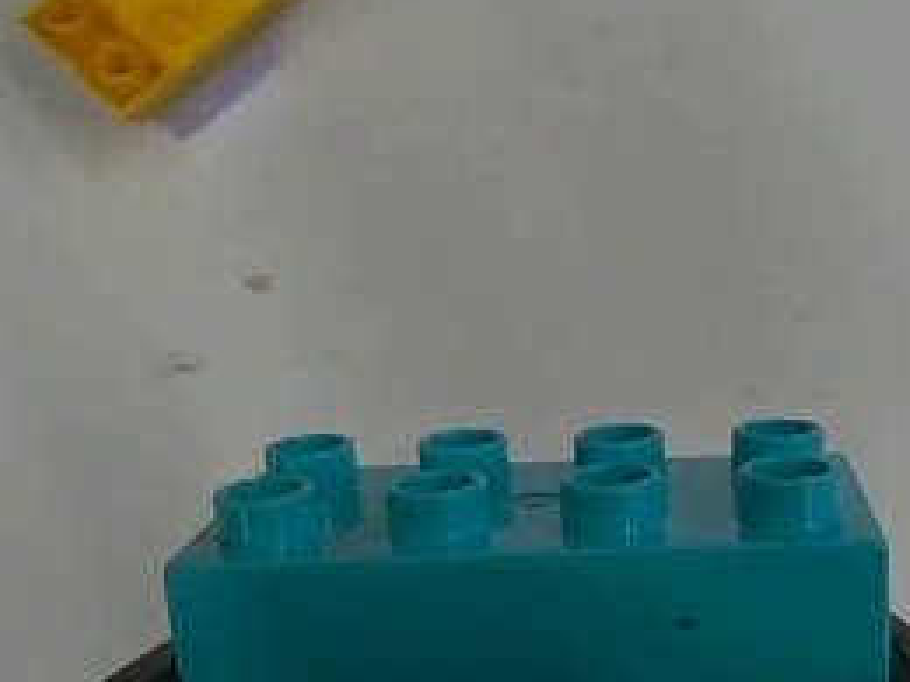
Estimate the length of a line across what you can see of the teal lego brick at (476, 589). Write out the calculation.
Actual size ~ 6.3 cm
Opposite edges: (170, 597), (887, 580)
Apparent size = sqrt((887 - 170)**2 + (597 - 580)**2) = 717 px
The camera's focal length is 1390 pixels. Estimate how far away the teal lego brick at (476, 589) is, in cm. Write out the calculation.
Distance from the camera = focal length * actual size / apparent size = 1390 * 6.3 / 717 = 12.2 cm
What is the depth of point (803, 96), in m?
0.374
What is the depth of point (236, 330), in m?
0.330
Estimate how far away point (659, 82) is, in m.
0.365
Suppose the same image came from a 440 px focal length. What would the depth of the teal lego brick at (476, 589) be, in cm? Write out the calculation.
Distance from the camera = focal length * actual size / apparent size = 440 * 6.3 / 717 = 3.9 cm
